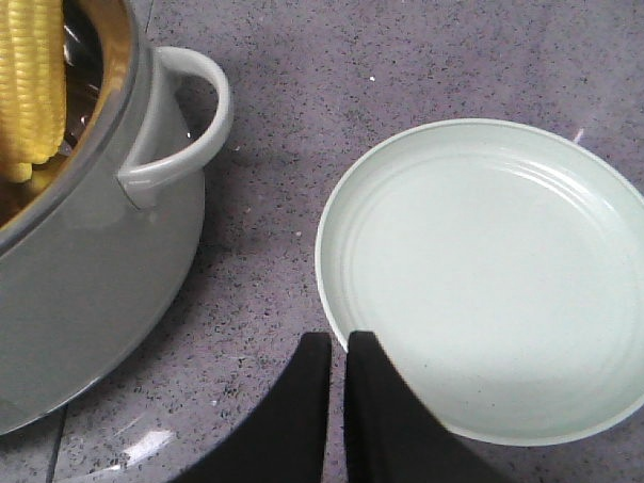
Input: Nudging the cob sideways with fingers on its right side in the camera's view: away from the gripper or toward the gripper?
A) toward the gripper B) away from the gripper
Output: B)
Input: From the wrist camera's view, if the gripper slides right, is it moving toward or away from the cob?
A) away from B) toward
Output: A)
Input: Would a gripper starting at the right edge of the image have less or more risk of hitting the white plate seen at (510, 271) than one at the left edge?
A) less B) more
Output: B)
